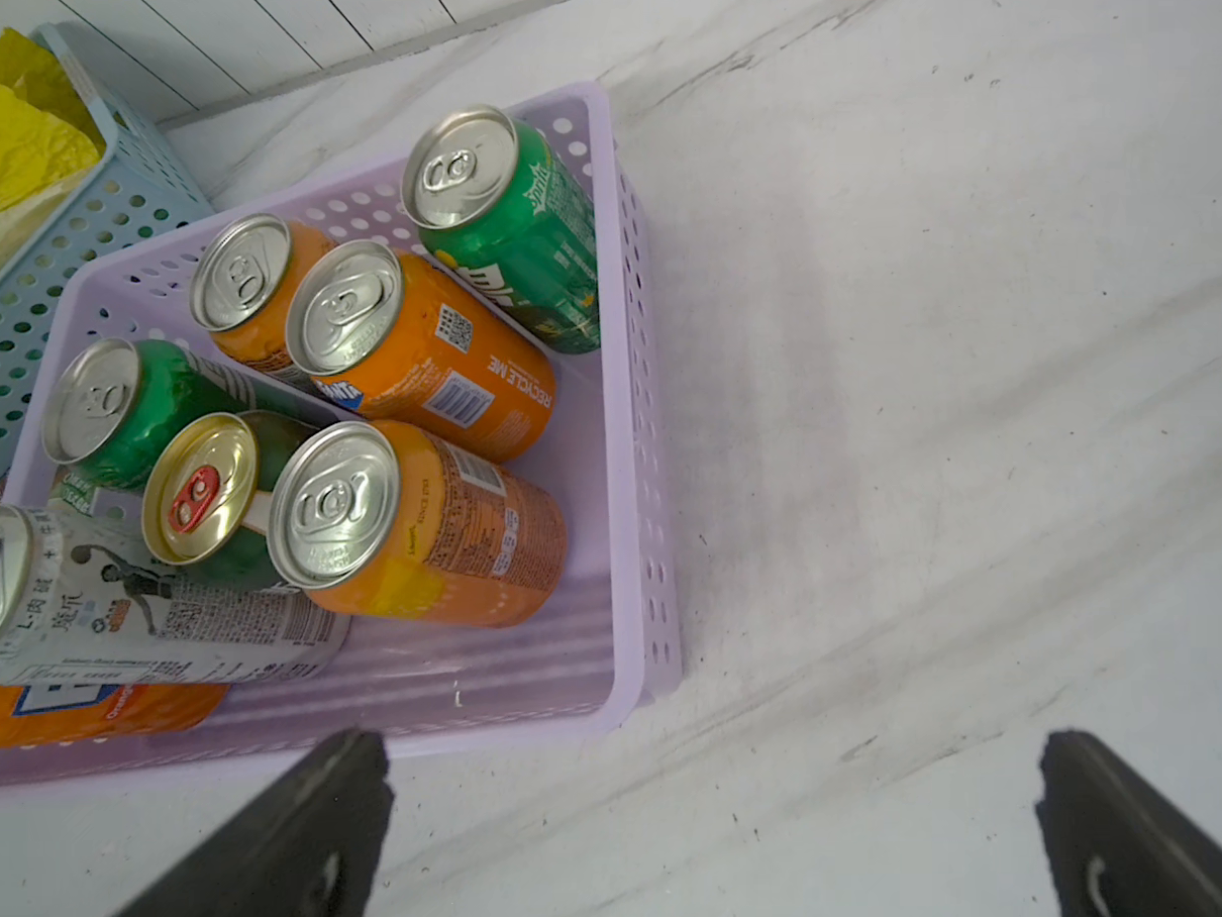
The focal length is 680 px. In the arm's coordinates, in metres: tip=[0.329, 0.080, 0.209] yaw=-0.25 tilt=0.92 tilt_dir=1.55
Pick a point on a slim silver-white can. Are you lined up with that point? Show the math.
Slim silver-white can: pixel (47, 601)
Spot straight below the gripper: (860, 731)
Gap right in the picture ≈ -0.260 m
Gap up in the picture ≈ 0.037 m
Picture right, in the arm's axes = (cos(yaw), sin(yaw)) = (cos(-0.25), sin(-0.25)) = (0.969, -0.247)
Picture up, in the arm's axes = (-sin(yaw), cos(yaw)) = (0.247, 0.969)
Move = gap right · picture right + gap up · picture up = -0.260 · (0.969, -0.247) + 0.037 · (0.247, 0.969) = (-0.243, 0.100) m
Goal = tip + move = (0.329, 0.080) + (-0.243, 0.100) = (0.086, 0.180) m
Length of the move = √((-0.243)² + 0.100²) = 0.263 m
Lined up (within 0.02 m)? 0.263 ≥ 0.02, so no
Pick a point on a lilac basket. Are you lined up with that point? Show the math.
Lilac basket: pixel (438, 686)
Spot straight below the gripper: (860, 731)
Gap right in the picture ≈ -0.198 m
Gap up in the picture ≈ 0.015 m
Picture right, in the arm's axes = (cos(yaw), sin(yaw)) = (cos(-0.25), sin(-0.25)) = (0.969, -0.247)
Picture up, in the arm's axes = (-sin(yaw), cos(yaw)) = (0.247, 0.969)
Move = gap right · picture right + gap up · picture up = -0.198 · (0.969, -0.247) + 0.015 · (0.247, 0.969) = (-0.188, 0.063) m
Goal = tip + move = (0.329, 0.080) + (-0.188, 0.063) = (0.141, 0.143) m
Length of the move = √((-0.188)² + 0.063²) = 0.198 m
Lined up (within 0.02 m)? 0.198 ≥ 0.02, so no
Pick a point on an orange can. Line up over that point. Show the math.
Orange can: pixel (398, 344)
Spot straight below the gripper: (860, 731)
Gap right in the picture ≈ -0.152 m
Gap up in the picture ≈ 0.124 m
Picture right, in the arm's axes = (cos(yaw), sin(yaw)) = (cos(-0.25), sin(-0.25)) = (0.969, -0.247)
Picture up, in the arm's axes = (-sin(yaw), cos(yaw)) = (0.247, 0.969)
Move = gap right · picture right + gap up · picture up = -0.152 · (0.969, -0.247) + 0.124 · (0.247, 0.969) = (-0.117, 0.158) m
Goal = tip + move = (0.329, 0.080) + (-0.117, 0.158) = (0.212, 0.238) m
Length of the move = √((-0.117)² + 0.158²) = 0.197 m
Already lined up (within 0.02 m)? 0.197 ≥ 0.02, so no
